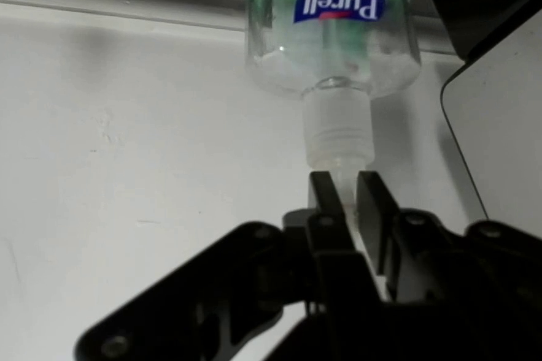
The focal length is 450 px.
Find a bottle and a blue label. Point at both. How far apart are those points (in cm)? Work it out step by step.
Bottle: pixel (332, 45), depth ≈ 16.3 cm
Blue label: pixel (318, 4), depth ≈ 16.3 cm
Difference in the image plane ≈ 1.6 cm
Depth difference = 16.3 − 16.3 = 0.0 cm
Straight-line distance = √(difference in the image plane² + depth difference²) = √(1.6² + 0.0²) = 1.6 cm
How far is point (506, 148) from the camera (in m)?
0.294
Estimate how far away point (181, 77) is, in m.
0.388
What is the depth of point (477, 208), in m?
0.421
